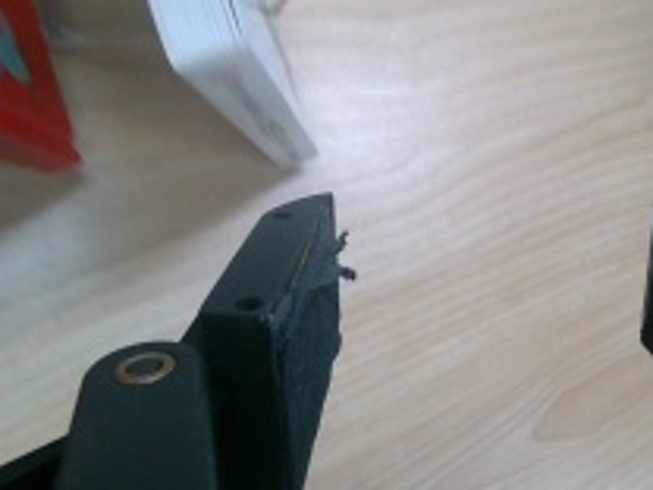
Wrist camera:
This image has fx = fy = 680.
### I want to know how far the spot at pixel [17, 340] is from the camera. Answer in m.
The z-distance from the camera to the spot at pixel [17, 340] is 0.225m.

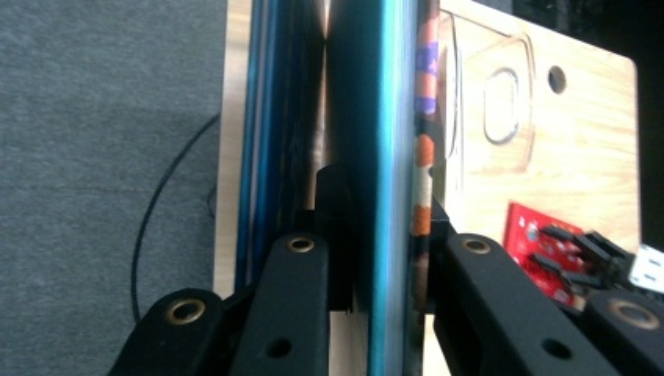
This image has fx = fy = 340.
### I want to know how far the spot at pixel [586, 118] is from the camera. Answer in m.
The z-distance from the camera to the spot at pixel [586, 118] is 0.616m.

